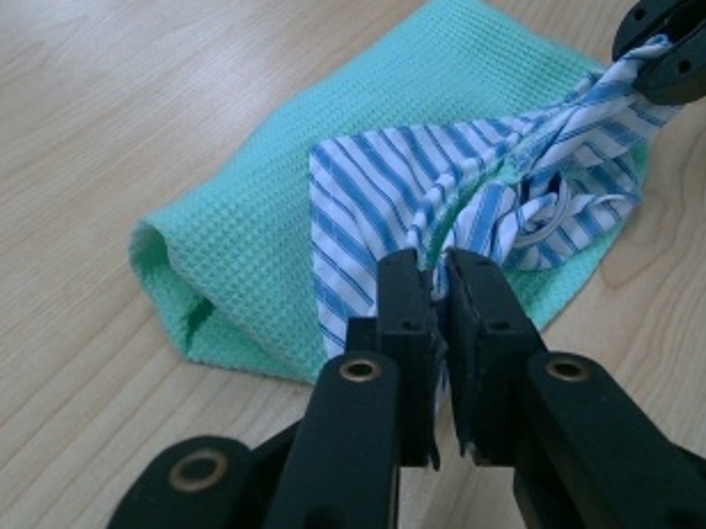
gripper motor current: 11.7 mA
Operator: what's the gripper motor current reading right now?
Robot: the gripper motor current reads 11.7 mA.
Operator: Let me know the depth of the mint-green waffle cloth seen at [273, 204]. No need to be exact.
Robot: about 142mm
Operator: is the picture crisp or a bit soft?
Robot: it's a bit soft and grainy, though the main things are still easy to make out.
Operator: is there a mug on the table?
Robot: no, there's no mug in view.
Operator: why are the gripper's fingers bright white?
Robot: they aren't white, the gripper's fingers are black.
